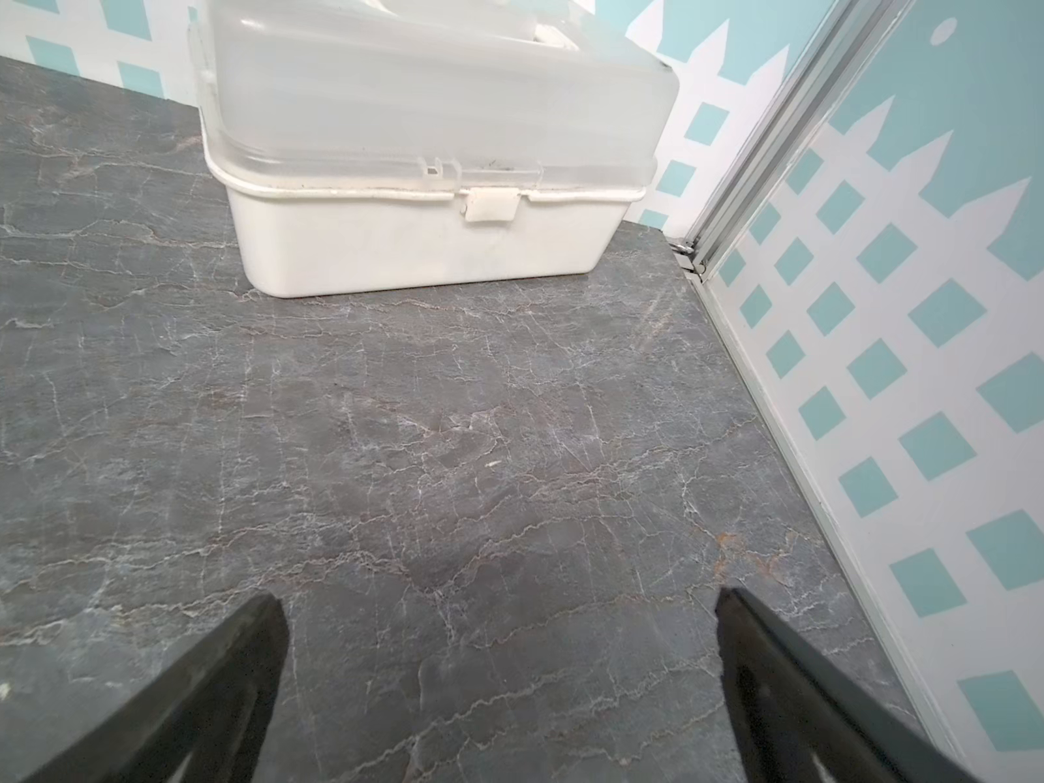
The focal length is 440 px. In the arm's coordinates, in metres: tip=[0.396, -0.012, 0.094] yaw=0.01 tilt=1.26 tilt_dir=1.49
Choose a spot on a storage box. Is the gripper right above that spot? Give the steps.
Storage box: pixel (429, 139)
Spot straight below the gripper: (434, 711)
Error right in the image: about -0.042 m
Error up in the image: about 0.198 m
Image right, in the arm's axes = (cos(yaw), sin(yaw)) = (cos(0.01), sin(0.01)) = (1.000, 0.010)
Image up, in the arm's axes = (-sin(yaw), cos(yaw)) = (-0.010, 1.000)
Move = error right * image right + error up * image up = -0.042 * (1.000, 0.010) + 0.198 * (-0.010, 1.000) = (-0.044, 0.198) m
New position = tip + move = (0.396, -0.012) + (-0.044, 0.198) = (0.352, 0.186) m
Distance to move = sqrt((-0.044)^2 + 0.198^2) = 0.203 m
Lined up (within 0.02 m)? 0.203 >= 0.02, so no
